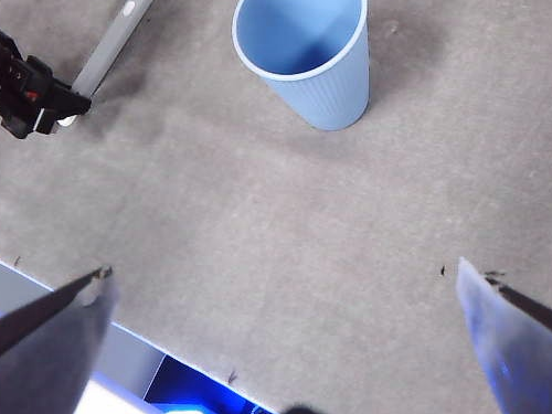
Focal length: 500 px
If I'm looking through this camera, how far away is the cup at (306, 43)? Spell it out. Thirty-seven centimetres
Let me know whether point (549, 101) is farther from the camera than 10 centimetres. Yes
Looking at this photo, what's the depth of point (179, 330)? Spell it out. Thirty-eight centimetres
